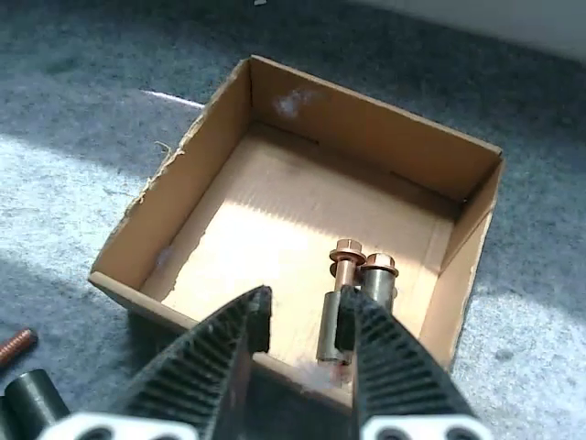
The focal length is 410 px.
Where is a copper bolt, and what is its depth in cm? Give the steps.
Location: (346, 256)
Endpoints: (335, 265), (364, 262)
Span in the image = sqrt((364 - 335)^2 + (265 - 262)^2) = 29 px
True span: about 1.6 cm
Distance = focal length * true span / span in the image = 410 * 1.6 / 29 = 22.6 cm
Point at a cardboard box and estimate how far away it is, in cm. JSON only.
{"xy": [294, 164], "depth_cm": 27.1}
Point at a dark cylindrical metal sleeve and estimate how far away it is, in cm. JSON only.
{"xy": [37, 403], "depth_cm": 18.7}
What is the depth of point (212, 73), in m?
0.307
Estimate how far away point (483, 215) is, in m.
0.213
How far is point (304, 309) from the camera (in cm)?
22.8
